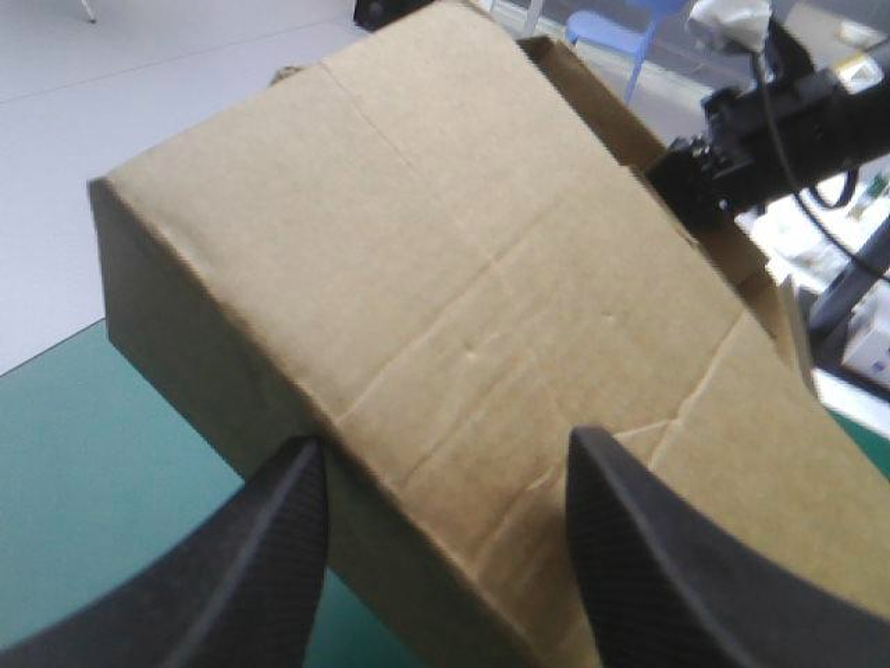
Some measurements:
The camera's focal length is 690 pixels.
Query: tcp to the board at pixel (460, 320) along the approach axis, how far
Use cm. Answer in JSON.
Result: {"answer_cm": 2.5}
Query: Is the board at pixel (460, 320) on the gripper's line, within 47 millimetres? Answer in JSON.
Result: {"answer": true}
